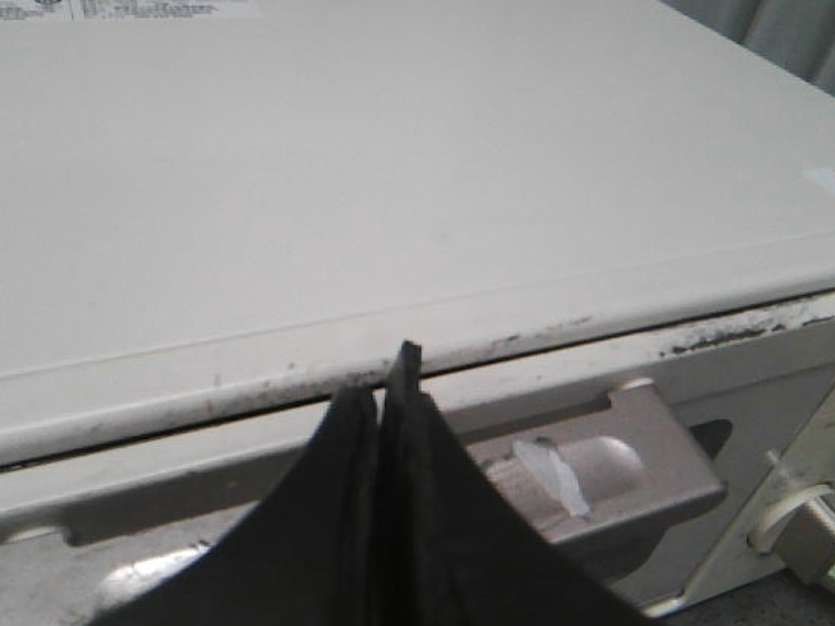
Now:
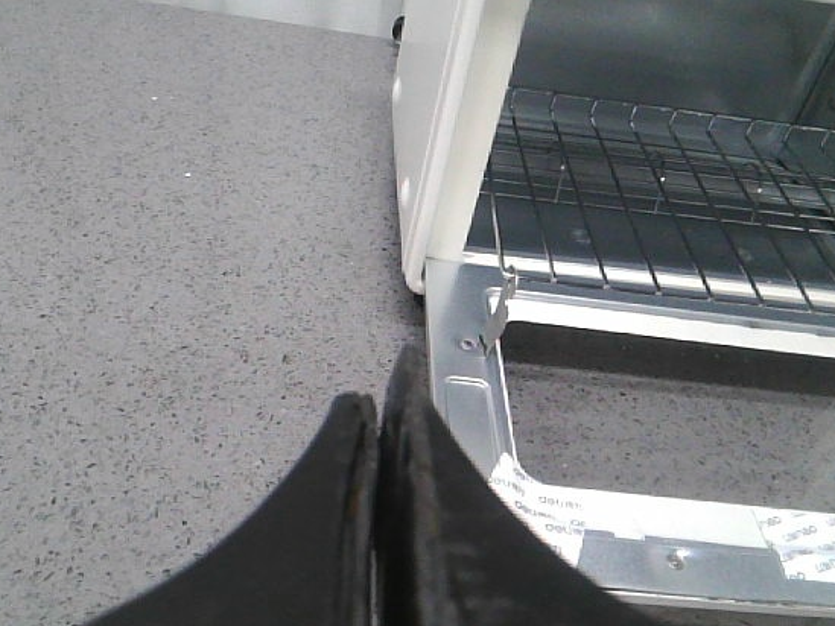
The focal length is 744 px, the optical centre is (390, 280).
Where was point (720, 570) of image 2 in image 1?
out of view
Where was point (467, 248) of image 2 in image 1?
out of view
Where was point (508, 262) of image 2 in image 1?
out of view
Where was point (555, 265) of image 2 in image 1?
out of view
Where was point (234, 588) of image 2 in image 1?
on the gripper
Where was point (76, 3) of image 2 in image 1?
out of view
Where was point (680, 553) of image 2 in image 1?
out of view
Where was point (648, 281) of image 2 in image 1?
out of view
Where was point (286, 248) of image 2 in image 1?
out of view
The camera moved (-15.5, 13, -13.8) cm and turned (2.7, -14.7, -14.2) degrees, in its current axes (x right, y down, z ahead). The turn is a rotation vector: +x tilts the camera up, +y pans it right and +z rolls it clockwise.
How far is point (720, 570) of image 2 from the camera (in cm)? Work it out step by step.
In image 1: out of view, so can't triangulate
Depth ≈ 25.8 cm
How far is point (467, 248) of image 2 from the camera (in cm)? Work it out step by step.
In image 1: out of view, so can't triangulate
Depth ≈ 36.7 cm
